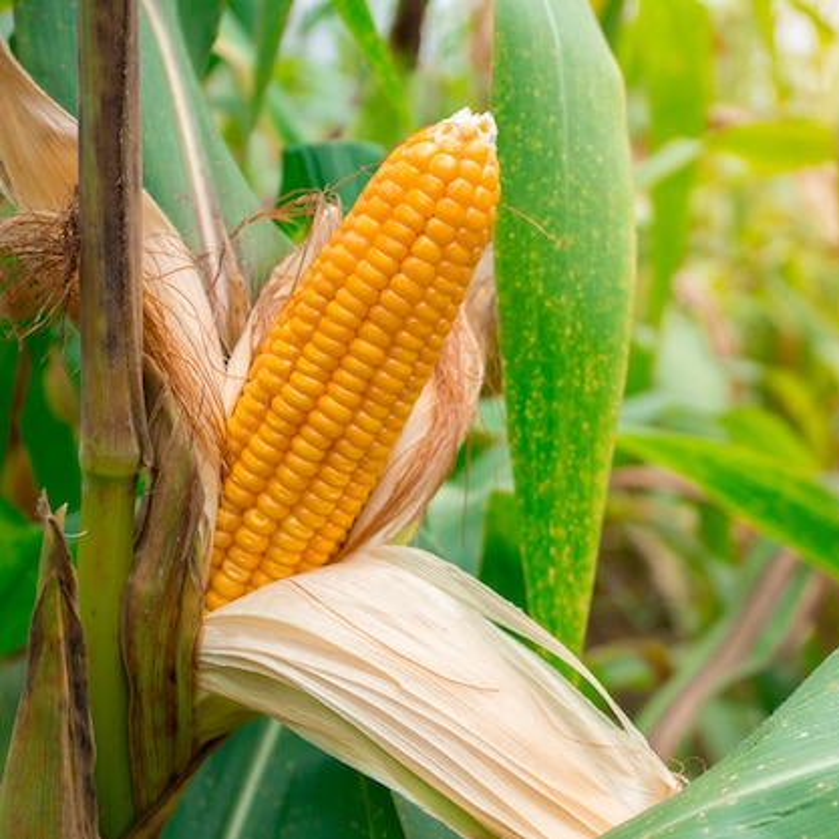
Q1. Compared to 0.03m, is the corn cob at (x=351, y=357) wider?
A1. yes

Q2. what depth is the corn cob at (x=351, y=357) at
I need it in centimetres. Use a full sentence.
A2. The camera is separated from the corn cob at (x=351, y=357) by 57.0cm.

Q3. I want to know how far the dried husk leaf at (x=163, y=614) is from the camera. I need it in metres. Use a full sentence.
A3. Looking through the camera, the dried husk leaf at (x=163, y=614) is about 0.554m away.

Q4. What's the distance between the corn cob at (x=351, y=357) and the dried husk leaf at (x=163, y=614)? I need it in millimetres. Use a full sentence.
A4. The distance from the corn cob at (x=351, y=357) to the dried husk leaf at (x=163, y=614) is 99mm.

